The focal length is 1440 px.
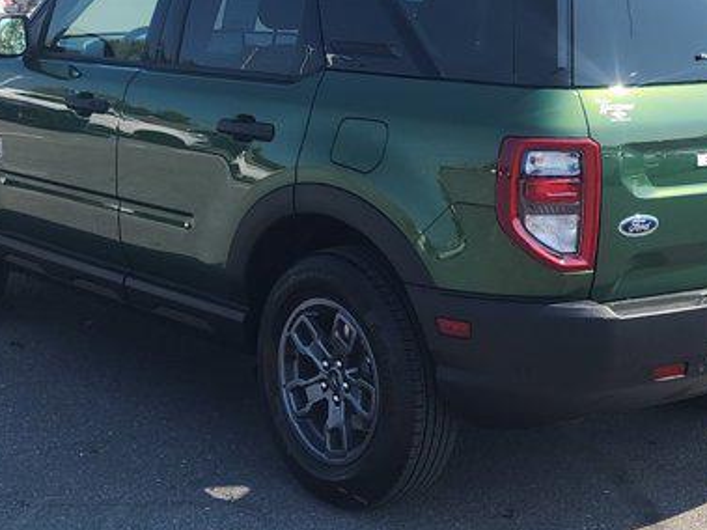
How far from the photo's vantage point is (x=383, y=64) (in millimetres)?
4236

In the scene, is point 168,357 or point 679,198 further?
point 168,357

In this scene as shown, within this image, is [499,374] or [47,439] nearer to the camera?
[499,374]

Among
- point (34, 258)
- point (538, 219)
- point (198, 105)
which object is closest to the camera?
point (538, 219)

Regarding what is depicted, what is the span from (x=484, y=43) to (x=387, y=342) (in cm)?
89

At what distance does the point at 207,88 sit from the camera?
15.7 ft

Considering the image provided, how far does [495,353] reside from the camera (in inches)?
153

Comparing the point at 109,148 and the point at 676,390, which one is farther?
the point at 109,148

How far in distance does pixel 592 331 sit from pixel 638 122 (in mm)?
577

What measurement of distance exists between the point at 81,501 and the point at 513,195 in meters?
1.71

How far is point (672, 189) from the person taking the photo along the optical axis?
3.91 meters

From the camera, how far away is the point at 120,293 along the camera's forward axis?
5.31m

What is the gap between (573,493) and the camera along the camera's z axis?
4.58 meters

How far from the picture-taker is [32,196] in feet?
18.8

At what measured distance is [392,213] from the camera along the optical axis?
4051mm

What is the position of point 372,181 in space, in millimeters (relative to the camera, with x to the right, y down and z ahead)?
(53, -238, 4115)

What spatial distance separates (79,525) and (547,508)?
142cm

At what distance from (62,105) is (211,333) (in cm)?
118

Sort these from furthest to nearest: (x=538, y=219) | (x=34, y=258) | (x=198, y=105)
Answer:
(x=34, y=258), (x=198, y=105), (x=538, y=219)

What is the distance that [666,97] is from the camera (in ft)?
12.9

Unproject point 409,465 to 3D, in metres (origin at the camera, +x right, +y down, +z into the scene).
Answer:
(0.16, 0.58, 4.21)

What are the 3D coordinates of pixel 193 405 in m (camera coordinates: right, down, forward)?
(-0.60, 0.52, 5.40)

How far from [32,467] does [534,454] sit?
1.67m
